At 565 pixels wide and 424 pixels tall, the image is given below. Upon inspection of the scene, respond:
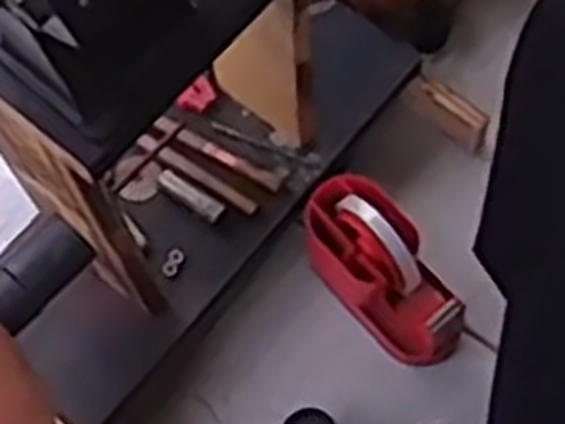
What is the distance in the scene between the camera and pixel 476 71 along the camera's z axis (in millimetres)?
1035

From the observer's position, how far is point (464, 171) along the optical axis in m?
1.03

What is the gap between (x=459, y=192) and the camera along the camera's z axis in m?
1.02

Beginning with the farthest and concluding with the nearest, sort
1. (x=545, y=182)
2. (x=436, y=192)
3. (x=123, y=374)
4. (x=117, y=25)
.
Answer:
(x=436, y=192)
(x=123, y=374)
(x=545, y=182)
(x=117, y=25)

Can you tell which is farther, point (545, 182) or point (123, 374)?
point (123, 374)

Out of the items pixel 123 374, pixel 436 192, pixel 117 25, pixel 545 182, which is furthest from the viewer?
pixel 436 192

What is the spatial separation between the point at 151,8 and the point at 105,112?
58 millimetres

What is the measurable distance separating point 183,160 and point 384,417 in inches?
10.16

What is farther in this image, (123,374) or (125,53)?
(123,374)

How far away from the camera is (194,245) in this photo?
3.117ft

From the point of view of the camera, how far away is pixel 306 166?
970 millimetres

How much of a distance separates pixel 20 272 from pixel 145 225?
140 mm

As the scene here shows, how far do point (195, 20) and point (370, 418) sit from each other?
0.43 metres

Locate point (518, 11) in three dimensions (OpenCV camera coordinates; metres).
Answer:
(0.199, -0.169, 1.024)

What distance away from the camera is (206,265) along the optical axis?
3.125ft

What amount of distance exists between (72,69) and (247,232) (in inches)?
14.19

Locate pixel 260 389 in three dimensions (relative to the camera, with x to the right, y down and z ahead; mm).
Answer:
(-18, 142, 977)

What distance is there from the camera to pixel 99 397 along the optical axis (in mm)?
918

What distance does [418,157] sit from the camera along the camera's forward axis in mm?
1040

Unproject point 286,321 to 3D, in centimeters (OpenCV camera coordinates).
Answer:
(0.3, 8.9, 99.1)

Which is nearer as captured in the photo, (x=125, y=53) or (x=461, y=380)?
(x=125, y=53)

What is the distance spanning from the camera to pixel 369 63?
1012mm

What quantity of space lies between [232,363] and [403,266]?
0.17 meters
